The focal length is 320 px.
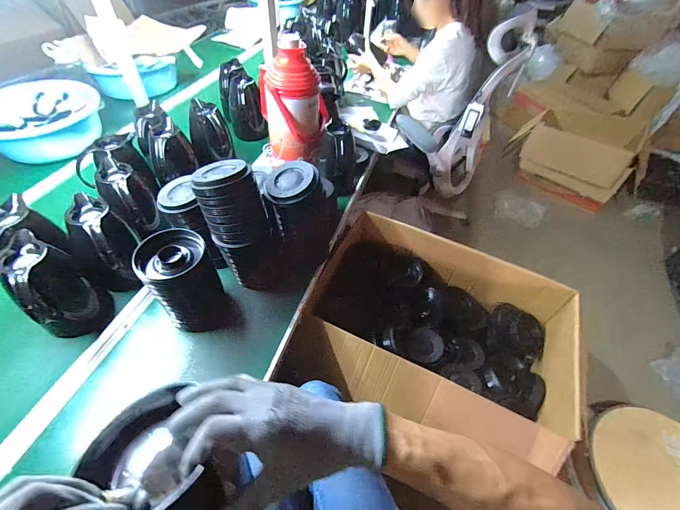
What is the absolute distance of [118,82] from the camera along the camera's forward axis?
4.517 ft

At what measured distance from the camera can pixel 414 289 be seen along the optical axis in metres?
1.04

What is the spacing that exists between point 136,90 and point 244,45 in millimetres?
1143

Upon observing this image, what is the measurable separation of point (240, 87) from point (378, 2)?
4.257 feet

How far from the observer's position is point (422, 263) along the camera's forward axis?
104.7 centimetres

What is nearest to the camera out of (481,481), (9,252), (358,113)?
(481,481)

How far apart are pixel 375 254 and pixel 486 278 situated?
0.36 metres

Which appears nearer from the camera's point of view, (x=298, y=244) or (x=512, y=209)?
(x=298, y=244)

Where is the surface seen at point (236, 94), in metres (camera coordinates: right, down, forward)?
(-0.365, -0.563, 1.131)

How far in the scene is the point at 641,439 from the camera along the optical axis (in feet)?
2.76

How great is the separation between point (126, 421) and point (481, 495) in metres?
0.33

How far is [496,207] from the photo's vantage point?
2.12 metres

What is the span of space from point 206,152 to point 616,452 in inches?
56.50

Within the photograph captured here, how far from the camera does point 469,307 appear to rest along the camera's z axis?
3.444ft

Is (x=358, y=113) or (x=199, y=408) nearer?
(x=199, y=408)

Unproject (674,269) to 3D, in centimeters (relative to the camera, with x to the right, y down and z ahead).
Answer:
(180.5, 7.6, 173.6)

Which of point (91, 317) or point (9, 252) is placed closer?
point (9, 252)

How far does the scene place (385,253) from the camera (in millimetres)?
1064

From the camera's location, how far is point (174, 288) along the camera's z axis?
2.130 ft

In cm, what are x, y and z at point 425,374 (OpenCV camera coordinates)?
(19.0, 26.6, 72.0)

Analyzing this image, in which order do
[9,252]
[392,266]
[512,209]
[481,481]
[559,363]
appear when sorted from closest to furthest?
[481,481]
[9,252]
[559,363]
[392,266]
[512,209]

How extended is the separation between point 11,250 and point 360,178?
2.897 ft

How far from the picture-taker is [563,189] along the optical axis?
2.02m
